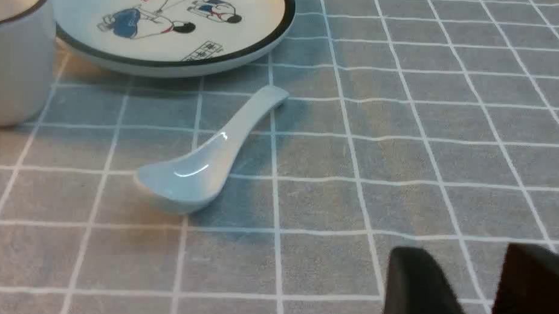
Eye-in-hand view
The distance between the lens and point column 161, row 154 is 324 mm.
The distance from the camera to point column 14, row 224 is 278 mm.
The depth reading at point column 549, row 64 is 432 mm.
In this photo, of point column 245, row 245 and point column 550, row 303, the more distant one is point column 245, row 245.
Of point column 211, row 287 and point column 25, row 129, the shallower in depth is point column 211, row 287.
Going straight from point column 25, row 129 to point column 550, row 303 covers 311 mm.
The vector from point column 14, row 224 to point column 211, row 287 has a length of 107 mm.
